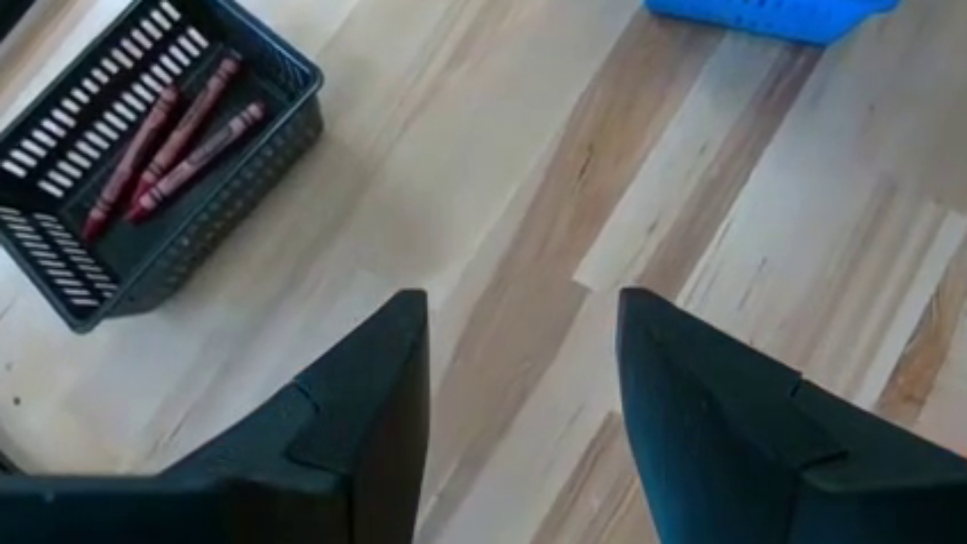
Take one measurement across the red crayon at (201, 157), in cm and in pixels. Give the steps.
Actual span ≈ 8.9 cm
Edges: (128, 220), (261, 107)
Apparent span = sqrt((261 - 128)^2 + (220 - 107)^2) = 175 px
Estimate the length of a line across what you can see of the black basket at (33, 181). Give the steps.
Actual span ≈ 11.2 cm
Edges: (67, 70), (227, 230)
Apparent span = sqrt((227 - 67)^2 + (230 - 70)^2) = 226 px
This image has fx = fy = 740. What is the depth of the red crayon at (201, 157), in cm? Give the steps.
Distance from the camera = focal length * actual span / apparent span = 740 * 8.9 / 175 = 37.6 cm
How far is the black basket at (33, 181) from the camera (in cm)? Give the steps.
Distance from the camera = focal length * actual span / apparent span = 740 * 11.2 / 226 = 36.7 cm
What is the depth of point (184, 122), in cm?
38.4
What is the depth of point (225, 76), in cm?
39.1
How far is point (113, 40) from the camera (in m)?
0.362
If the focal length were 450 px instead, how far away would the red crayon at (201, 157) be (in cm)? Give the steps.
Distance from the camera = focal length * actual span / apparent span = 450 * 8.9 / 175 = 22.9 cm
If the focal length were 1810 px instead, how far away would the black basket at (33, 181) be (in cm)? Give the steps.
Distance from the camera = focal length * actual span / apparent span = 1810 * 11.2 / 226 = 89.7 cm
